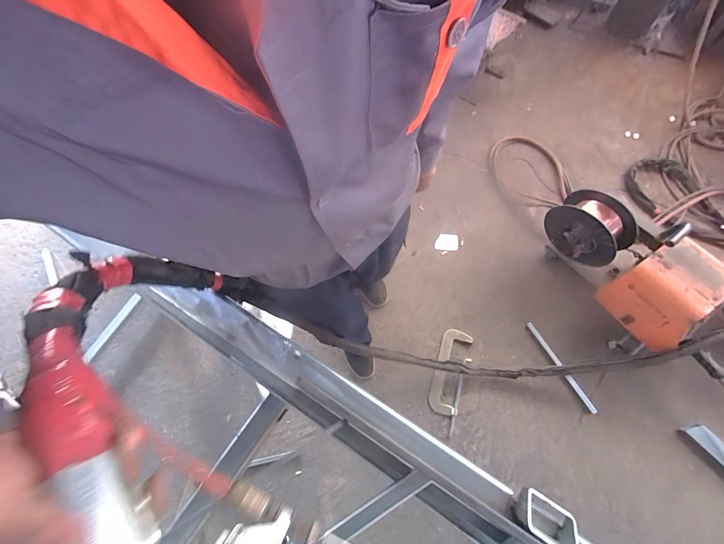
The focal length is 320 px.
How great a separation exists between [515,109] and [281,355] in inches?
73.85

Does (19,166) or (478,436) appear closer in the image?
(19,166)

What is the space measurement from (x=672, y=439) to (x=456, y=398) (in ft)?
2.64

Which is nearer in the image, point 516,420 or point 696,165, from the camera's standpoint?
point 516,420

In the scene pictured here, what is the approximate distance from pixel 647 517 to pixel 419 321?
1042 millimetres

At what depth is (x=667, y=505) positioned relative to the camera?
116.2cm

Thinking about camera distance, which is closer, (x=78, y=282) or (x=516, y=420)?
(x=78, y=282)

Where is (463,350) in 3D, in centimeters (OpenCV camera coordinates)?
(41.2, 32.1, 132.1)

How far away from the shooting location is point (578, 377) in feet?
4.11

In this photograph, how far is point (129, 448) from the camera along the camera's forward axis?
0.22 meters

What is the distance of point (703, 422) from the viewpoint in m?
1.22

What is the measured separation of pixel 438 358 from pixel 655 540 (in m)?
0.94

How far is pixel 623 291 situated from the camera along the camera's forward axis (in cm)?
118.5

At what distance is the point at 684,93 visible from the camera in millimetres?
1694

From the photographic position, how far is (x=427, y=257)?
1475 mm

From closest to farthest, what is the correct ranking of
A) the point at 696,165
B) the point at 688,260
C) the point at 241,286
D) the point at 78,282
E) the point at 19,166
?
the point at 19,166
the point at 78,282
the point at 241,286
the point at 688,260
the point at 696,165

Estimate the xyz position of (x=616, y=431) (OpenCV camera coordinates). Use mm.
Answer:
(961, 601, 1224)

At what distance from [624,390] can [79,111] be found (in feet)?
5.32

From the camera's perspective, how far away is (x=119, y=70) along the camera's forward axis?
0.16m

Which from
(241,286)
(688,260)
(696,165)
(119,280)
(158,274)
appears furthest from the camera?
(696,165)

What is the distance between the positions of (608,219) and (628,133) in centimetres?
94.1

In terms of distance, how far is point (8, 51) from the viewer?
14.6 cm

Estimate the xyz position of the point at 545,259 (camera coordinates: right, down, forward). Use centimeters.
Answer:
(79.8, -5.3, 140.7)
